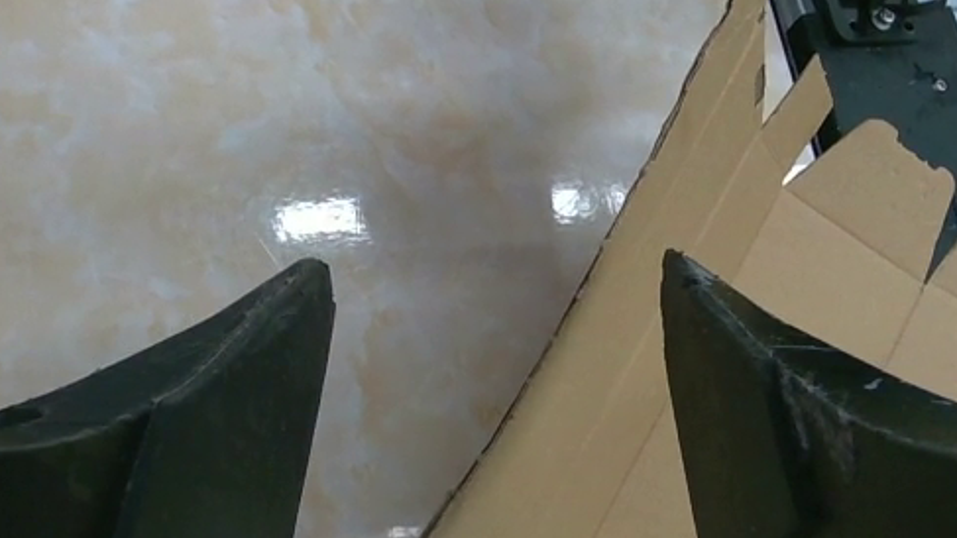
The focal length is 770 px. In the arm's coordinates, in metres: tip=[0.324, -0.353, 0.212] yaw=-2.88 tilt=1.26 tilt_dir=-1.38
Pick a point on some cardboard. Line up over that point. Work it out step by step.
Cardboard: at (566, 531)
Spot straight below the gripper: (396, 391)
Gap right in the picture ≈ 0.072 m
Gap up in the picture ≈ -0.055 m
Picture right, in the arm's axes = (cos(yaw), sin(yaw)) = (cos(-2.88), sin(-2.88)) = (-0.966, -0.259)
Picture up, in the arm's axes = (-sin(yaw), cos(yaw)) = (0.259, -0.966)
Move = gap right × picture right + gap up × picture up = 0.072 × (-0.966, -0.259) + (-0.055) × (0.259, -0.966) = (-0.084, 0.034) m
Target = tip + move = (0.324, -0.353) + (-0.084, 0.034) = (0.240, -0.319) m
Distance to move = √((-0.084)² + 0.034²) = 0.091 m
Lined up to begin with (within 0.02 m)? 0.091 ≥ 0.02, so no
